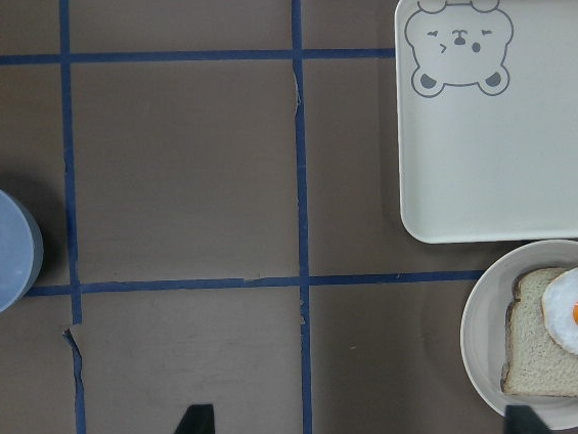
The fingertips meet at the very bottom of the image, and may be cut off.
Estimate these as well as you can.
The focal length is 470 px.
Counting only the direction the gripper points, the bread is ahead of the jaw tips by 0.326 m.
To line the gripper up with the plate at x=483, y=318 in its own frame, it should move 0.161 m right and 0.059 m down.
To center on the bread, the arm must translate right.
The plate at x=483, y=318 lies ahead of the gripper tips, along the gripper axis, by 0.345 m.
